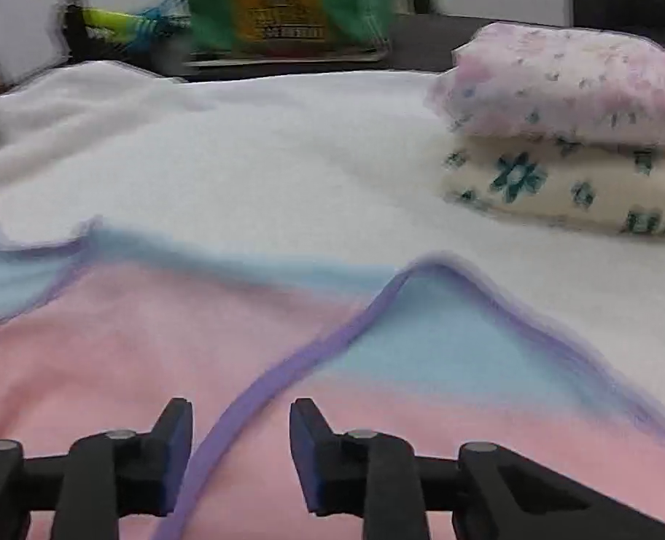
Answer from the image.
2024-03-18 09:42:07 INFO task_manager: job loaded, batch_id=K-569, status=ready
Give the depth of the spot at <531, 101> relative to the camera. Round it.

The spot at <531, 101> lies at roughly 28 cm from the camera.

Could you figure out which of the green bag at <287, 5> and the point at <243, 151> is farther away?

Depth comparison of the green bag at <287, 5> and the point at <243, 151>: the farther is the green bag.

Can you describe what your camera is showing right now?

A pink and light blue cloth with purple edging lies in front of my dark gripper jaws, on top of a white fabric surface. Two folded patterned cloths are stacked on the right. Along the back there is a green and yellow package, partly cut off by the top of the view.

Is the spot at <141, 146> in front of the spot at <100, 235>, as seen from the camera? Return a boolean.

False

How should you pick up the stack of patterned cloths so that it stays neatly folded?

Support it from underneath and keep it level.

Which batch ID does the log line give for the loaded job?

The batch ID in the log line is K-569.

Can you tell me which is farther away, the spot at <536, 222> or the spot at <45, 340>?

Of the spot at <536, 222> and the spot at <45, 340>, the more remote from the camera is the spot at <536, 222>.

